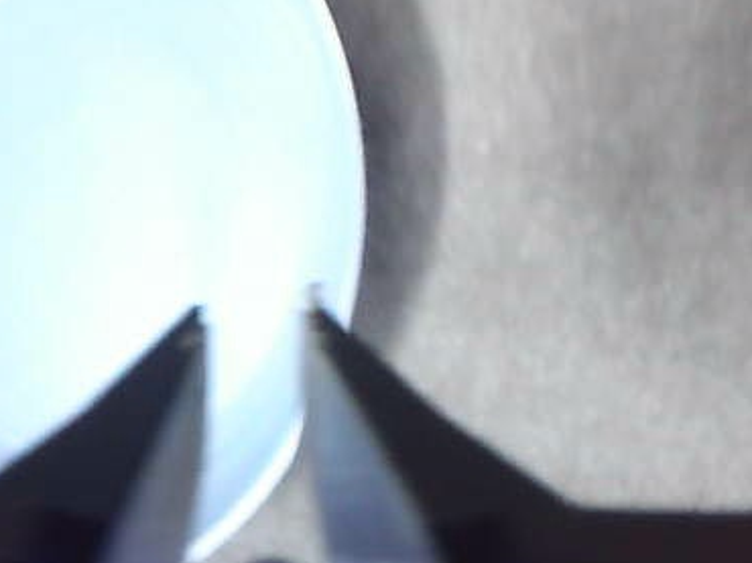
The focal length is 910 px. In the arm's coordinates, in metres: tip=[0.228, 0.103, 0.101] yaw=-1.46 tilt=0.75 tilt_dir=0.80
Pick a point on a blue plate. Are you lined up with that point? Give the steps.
Blue plate: at (57, 135)
Going straight down, the gripper lands at: (473, 357)
Error right in the picture ≈ -0.120 m
Error up in the picture ≈ 0.060 m
Picture right, in the arm's axes = (cos(yaw), sin(yaw)) = (cos(-1.46), sin(-1.46)) = (0.111, -0.994)
Picture up, in the arm's axes = (-sin(yaw), cos(yaw)) = (0.994, 0.111)
Move = error right * picture right + error up * picture up = -0.120 * (0.111, -0.994) + 0.060 * (0.994, 0.111) = (0.046, 0.126) m
New position = tip + move = (0.228, 0.103) + (0.046, 0.126) = (0.274, 0.229) m
Distance to move = sqrt(0.046^2 + 0.126^2) = 0.134 m
Lined up (within 0.02 m)? 0.134 >= 0.02, so no
